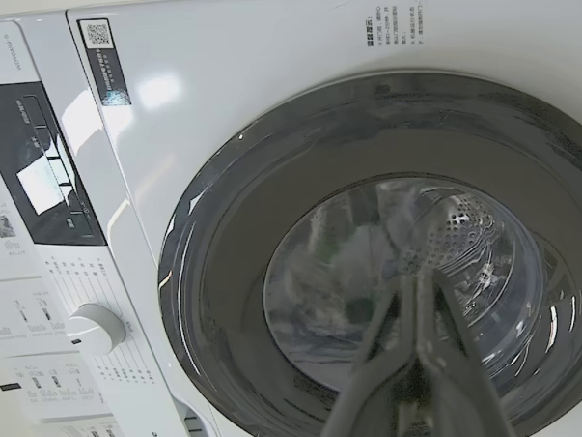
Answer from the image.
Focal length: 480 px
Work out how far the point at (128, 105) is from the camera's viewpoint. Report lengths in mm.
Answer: 440 mm
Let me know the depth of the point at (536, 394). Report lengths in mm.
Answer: 483 mm
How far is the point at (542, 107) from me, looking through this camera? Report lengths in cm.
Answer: 34.3 cm
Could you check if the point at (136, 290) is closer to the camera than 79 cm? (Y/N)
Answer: Y
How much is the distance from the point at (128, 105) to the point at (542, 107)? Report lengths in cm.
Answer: 34.3 cm
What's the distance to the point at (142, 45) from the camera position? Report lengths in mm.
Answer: 417 mm
